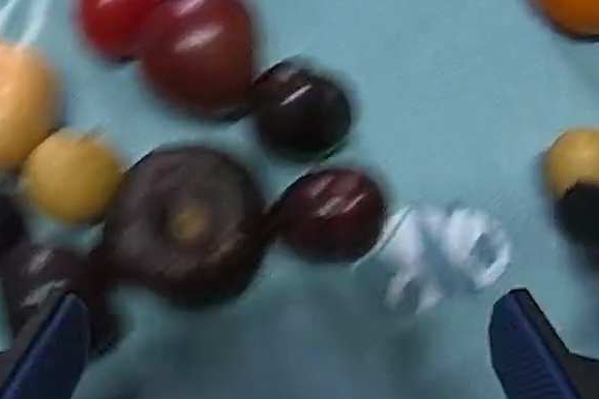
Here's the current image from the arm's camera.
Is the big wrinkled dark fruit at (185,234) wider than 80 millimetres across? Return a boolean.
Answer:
False
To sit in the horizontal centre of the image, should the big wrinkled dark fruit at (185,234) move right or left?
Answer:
Right.
